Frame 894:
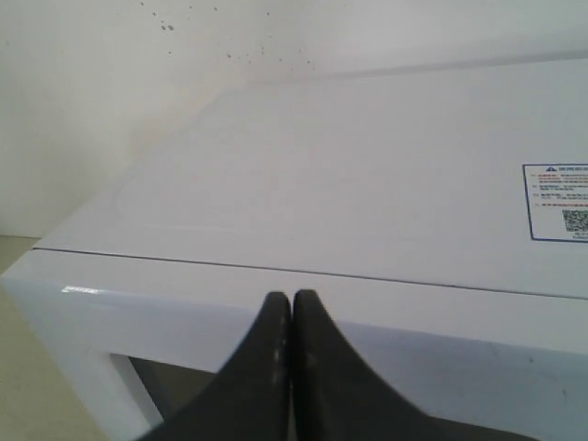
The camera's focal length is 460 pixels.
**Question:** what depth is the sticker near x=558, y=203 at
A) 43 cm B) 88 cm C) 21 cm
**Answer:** C

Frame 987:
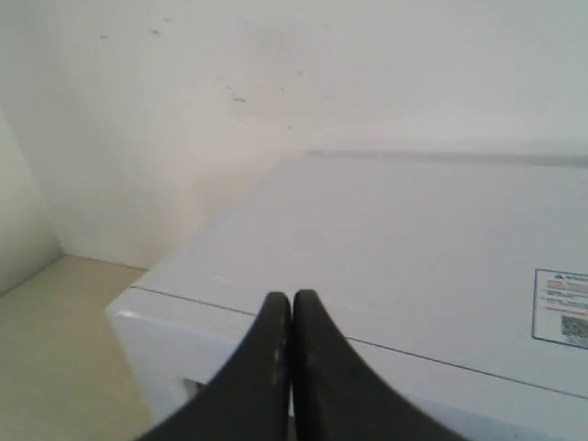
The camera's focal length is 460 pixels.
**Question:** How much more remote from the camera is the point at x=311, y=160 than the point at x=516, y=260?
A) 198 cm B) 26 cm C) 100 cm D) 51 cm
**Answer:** B

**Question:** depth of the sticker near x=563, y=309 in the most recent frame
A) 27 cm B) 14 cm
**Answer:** A

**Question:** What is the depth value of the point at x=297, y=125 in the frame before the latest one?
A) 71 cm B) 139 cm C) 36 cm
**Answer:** C

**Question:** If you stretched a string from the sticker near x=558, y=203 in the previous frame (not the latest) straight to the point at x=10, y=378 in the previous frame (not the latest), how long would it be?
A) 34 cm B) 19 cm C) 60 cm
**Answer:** C

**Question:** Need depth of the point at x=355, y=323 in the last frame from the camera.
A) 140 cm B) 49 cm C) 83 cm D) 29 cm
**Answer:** D

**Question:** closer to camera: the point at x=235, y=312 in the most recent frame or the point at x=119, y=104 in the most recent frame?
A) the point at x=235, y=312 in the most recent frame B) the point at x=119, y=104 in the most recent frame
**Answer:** A

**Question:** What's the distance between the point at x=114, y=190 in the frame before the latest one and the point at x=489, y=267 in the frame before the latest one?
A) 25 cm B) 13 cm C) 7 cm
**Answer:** A

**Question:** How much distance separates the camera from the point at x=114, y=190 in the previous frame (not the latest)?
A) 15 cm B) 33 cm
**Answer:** B

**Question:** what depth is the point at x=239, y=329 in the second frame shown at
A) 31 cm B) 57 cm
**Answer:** A

